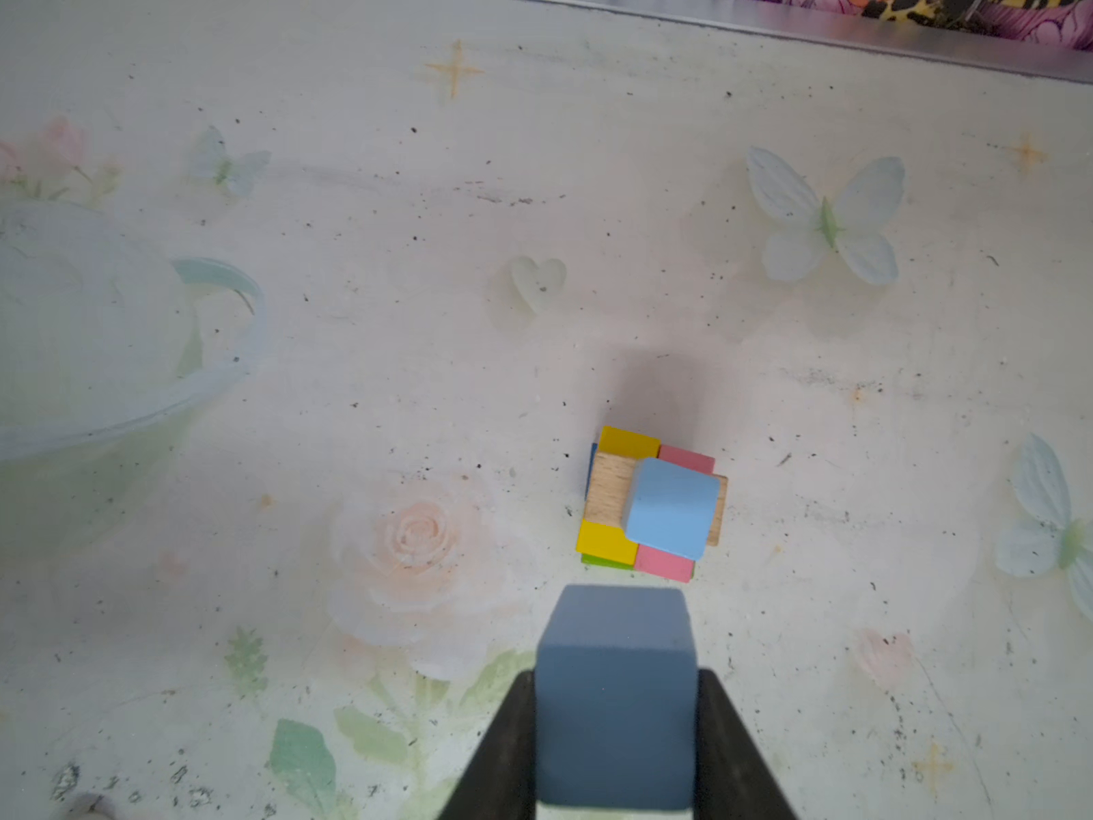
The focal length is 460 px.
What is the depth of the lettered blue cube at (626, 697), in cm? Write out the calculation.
True span: about 2.9 cm
Endpoints: (535, 695), (696, 700)
Span in the image = sqrt((696 - 535)^2 + (700 - 695)^2) = 161 px
Distance from the camera = focal length * true span / span in the image = 460 * 2.9 / 161 = 8.3 cm
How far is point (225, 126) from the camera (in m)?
0.277
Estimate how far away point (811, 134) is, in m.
0.298
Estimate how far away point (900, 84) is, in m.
0.303
